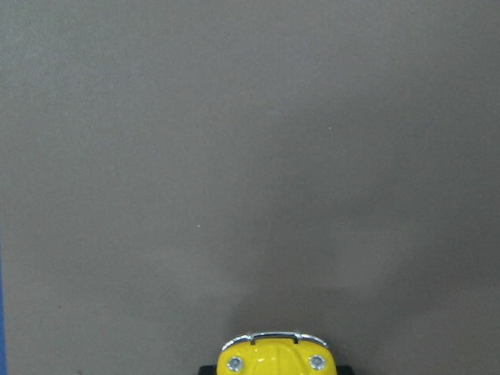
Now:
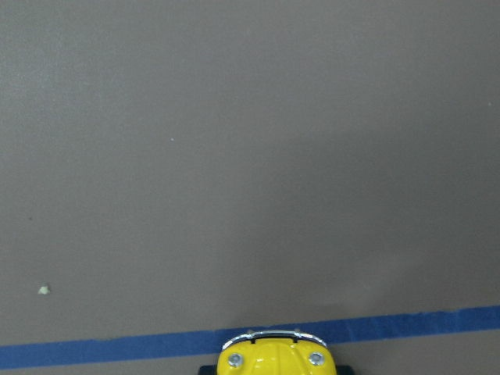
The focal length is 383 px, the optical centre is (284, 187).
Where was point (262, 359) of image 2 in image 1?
moved
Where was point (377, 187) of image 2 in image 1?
[408, 278]
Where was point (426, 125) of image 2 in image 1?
[460, 214]
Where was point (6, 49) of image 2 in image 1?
[27, 130]
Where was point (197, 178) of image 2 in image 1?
[224, 267]
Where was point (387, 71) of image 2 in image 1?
[420, 157]
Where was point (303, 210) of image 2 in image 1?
[332, 301]
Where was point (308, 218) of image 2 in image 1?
[337, 309]
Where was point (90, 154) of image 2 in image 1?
[116, 241]
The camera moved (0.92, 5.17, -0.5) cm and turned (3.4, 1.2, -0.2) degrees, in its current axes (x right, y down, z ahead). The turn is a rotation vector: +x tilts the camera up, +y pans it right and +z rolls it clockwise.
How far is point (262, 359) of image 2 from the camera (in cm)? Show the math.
Match in image 1: it moved, so can't triangulate
Depth by eye ≈ 14.1 cm
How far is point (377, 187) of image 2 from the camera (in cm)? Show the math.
Match in image 1: (408, 278)
Lens distortion: small
Without the rotation = (408, 278) rotated by (-3.4, -1.2, 0.2) degrees = (401, 302)
Parallax in y = 302 - 187 = 115 px
Pixels from centre = 302 - 187 = 115 px
Depth = (focal length * move down - pixels from centre * move ahead) / parallax = (383 * 5.17 - 115 * (-0.5)) / 115 = (1980.11 - (-57.5)) / 115 = 2037.61 / 115 = 17.7 cm
